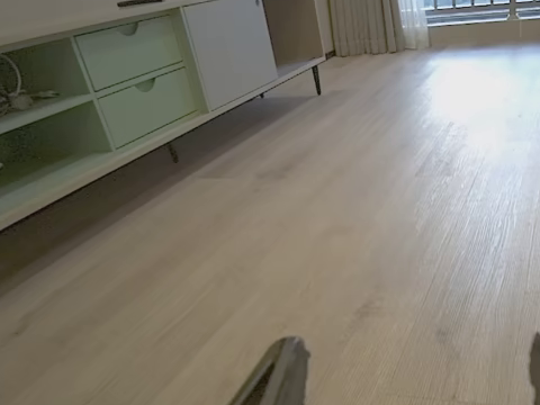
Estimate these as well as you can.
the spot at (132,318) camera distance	3.9 ft
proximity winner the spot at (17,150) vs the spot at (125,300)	the spot at (125,300)
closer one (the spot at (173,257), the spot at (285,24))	the spot at (173,257)
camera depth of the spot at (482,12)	11.2 ft
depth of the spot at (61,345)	3.8 ft
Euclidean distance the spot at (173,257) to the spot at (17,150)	2.0 ft
